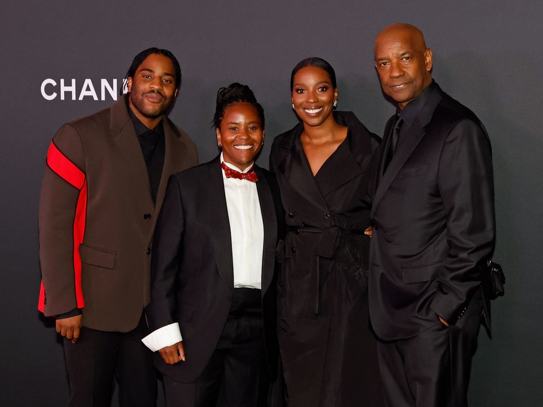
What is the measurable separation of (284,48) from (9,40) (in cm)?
156

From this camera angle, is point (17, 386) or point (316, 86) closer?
point (316, 86)

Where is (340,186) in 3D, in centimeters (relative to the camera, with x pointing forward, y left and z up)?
(275, -31, 8)

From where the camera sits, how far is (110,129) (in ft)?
9.15

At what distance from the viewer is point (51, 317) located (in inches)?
142

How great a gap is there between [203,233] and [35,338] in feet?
5.61

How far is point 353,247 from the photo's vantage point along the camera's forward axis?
270 centimetres

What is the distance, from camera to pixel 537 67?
2979 mm

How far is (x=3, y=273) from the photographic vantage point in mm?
3591

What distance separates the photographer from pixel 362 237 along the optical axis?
275cm

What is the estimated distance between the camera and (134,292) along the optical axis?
2794mm

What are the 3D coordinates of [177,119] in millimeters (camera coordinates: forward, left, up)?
(3444, 530, 475)

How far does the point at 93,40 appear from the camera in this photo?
3438 mm

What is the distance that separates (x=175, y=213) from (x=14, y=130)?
1547 mm

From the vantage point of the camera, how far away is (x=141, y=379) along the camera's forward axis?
2927 mm

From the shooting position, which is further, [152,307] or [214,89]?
[214,89]

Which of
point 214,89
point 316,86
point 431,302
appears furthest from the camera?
point 214,89

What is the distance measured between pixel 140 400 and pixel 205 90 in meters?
1.66

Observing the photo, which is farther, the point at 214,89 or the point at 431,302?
the point at 214,89

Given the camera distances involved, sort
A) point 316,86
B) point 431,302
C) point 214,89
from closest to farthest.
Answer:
point 431,302 < point 316,86 < point 214,89

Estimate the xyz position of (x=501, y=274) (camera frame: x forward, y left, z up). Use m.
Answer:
(2.54, -0.96, -0.29)

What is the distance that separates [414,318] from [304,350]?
1.97 feet

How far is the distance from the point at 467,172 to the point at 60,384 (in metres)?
2.70
